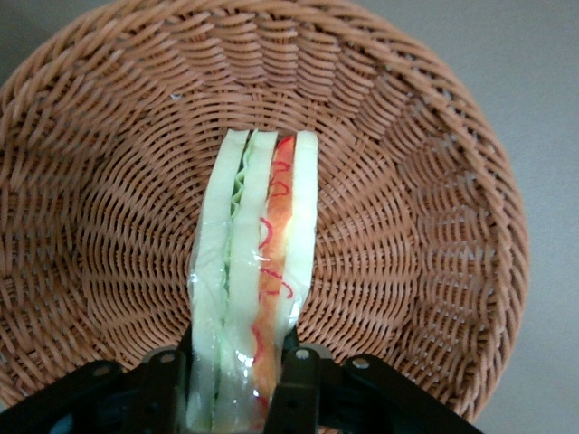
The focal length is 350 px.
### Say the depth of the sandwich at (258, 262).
13.7 cm

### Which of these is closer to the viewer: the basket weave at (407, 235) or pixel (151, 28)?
pixel (151, 28)

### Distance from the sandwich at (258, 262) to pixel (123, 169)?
11.7 cm

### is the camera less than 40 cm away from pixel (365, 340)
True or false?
true

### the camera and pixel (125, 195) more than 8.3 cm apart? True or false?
true

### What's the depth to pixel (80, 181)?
20.4 cm

